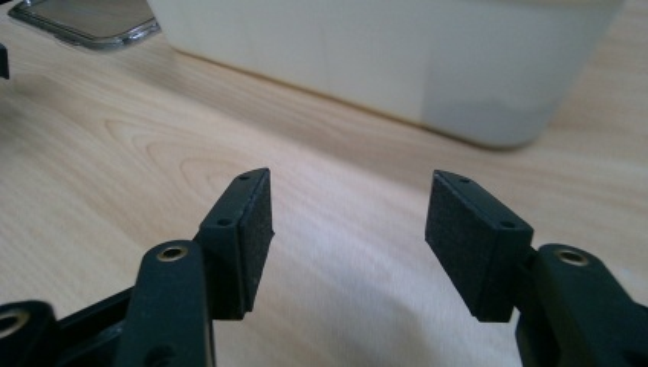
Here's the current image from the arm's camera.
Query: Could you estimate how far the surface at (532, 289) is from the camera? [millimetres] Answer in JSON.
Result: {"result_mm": 66}
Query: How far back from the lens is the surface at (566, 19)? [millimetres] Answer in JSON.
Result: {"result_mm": 113}
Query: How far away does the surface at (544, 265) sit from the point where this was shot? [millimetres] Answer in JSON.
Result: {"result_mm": 64}
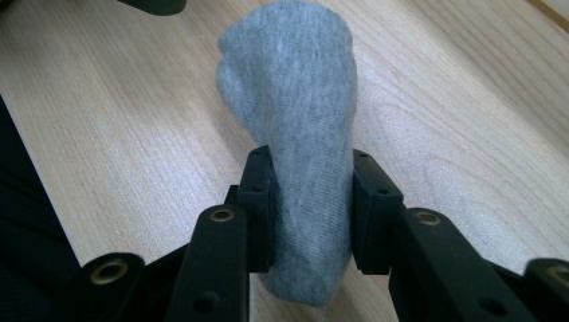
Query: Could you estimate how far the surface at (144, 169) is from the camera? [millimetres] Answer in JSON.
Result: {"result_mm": 125}
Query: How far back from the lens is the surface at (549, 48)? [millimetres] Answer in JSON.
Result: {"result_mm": 123}
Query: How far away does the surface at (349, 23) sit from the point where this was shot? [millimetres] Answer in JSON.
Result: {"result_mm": 135}
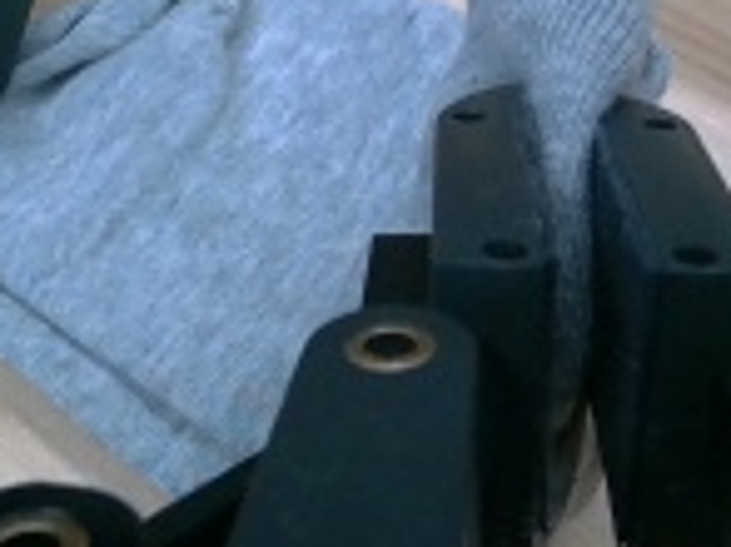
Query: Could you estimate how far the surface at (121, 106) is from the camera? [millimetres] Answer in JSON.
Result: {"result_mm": 185}
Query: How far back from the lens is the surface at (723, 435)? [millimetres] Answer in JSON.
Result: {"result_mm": 74}
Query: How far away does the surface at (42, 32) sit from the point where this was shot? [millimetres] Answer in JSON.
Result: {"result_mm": 194}
